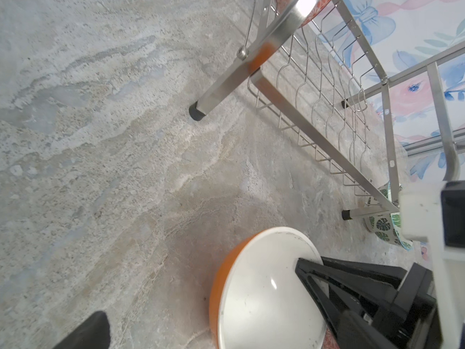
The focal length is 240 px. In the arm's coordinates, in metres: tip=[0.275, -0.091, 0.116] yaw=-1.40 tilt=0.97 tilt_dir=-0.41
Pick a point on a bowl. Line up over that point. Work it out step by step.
Bowl: at (266, 324)
Spot straight below the gripper: (132, 298)
Gap right in the image ≈ 0.110 m
Gap up in the image ≈ -0.026 m
Image right, in the arm's axes = (cos(yaw), sin(yaw)) = (cos(-1.40), sin(-1.40)) = (0.170, -0.985)
Image up, in the arm's axes = (-sin(yaw), cos(yaw)) = (0.985, 0.170)
Move = gap right * image right + gap up * image up = 0.110 * (0.170, -0.985) + (-0.026) * (0.985, 0.170) = (-0.007, -0.113) m
New position = tip + move = (0.275, -0.091) + (-0.007, -0.113) = (0.268, -0.204) m
Distance to move = sqrt((-0.007)^2 + (-0.113)^2) = 0.113 m
Lined up to begin with (within 0.02 m)? 0.113 >= 0.02, so no
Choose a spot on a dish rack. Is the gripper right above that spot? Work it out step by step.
Dish rack: at (321, 116)
Spot straight below the gripper: (132, 298)
Gap right in the image ≈ 0.304 m
Gap up in the image ≈ 0.258 m
Image right, in the arm's axes = (cos(yaw), sin(yaw)) = (cos(-1.40), sin(-1.40)) = (0.170, -0.985)
Image up, in the arm's axes = (-sin(yaw), cos(yaw)) = (0.985, 0.170)
Move = gap right * image right + gap up * image up = 0.304 * (0.170, -0.985) + 0.258 * (0.985, 0.170) = (0.306, -0.256) m
New position = tip + move = (0.275, -0.091) + (0.306, -0.256) = (0.581, -0.347) m
Distance to move = sqrt(0.306^2 + (-0.256)^2) = 0.399 m
Lined up (within 0.02 m)? 0.399 >= 0.02, so no
